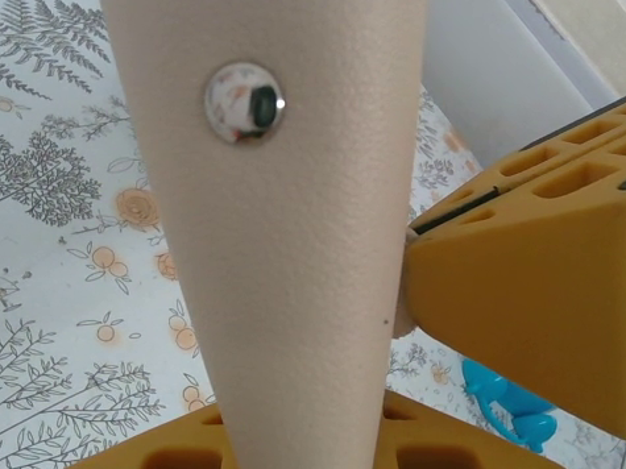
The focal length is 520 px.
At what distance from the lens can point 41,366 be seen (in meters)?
0.223

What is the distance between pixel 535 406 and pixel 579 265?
0.401 meters

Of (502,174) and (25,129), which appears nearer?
(502,174)

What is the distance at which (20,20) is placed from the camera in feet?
1.039

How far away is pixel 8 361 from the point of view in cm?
21.6

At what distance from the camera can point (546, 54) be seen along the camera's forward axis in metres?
0.687

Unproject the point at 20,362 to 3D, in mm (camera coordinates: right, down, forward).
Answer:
(-125, 55, 219)

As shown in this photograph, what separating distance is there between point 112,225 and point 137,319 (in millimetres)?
56

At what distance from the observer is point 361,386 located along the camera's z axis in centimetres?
4.9

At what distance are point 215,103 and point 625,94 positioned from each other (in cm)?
74.2

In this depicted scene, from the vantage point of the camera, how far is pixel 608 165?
7.5 cm

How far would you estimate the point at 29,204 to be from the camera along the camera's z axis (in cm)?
25.8

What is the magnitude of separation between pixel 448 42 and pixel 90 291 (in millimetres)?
665

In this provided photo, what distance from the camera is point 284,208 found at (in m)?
0.042

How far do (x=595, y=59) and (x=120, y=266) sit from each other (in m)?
0.644

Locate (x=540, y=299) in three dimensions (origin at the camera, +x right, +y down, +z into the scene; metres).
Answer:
(0.031, 0.009, 0.072)

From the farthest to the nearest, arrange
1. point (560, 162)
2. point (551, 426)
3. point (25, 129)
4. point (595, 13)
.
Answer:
1. point (595, 13)
2. point (551, 426)
3. point (25, 129)
4. point (560, 162)

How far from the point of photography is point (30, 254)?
0.245m

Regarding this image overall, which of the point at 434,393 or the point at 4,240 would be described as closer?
the point at 4,240

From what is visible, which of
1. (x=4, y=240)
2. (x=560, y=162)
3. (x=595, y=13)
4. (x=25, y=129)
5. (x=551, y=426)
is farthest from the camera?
(x=595, y=13)

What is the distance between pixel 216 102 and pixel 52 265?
243 mm

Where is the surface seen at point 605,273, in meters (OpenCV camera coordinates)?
(0.037, 0.005, 0.066)

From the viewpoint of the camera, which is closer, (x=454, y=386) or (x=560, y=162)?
(x=560, y=162)
